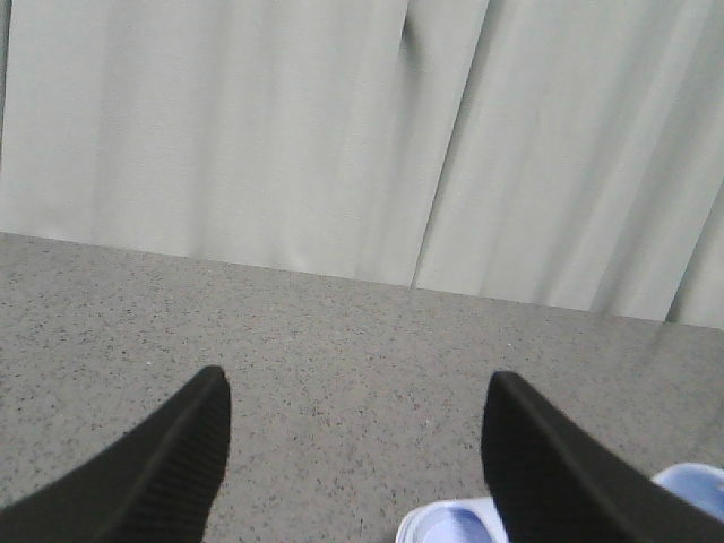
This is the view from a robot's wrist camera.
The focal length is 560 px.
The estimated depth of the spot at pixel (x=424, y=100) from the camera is 58.5 centimeters.
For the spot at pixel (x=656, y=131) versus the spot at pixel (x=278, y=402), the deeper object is the spot at pixel (x=656, y=131).
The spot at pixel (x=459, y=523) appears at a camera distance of 32.1 centimeters.
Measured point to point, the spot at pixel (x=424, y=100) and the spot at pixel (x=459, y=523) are 40.9 centimeters apart.
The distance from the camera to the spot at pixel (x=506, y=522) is 10.2 centimeters.
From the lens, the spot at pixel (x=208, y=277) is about 56.1 centimeters away.
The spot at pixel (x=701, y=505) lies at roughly 33.2 centimeters from the camera.
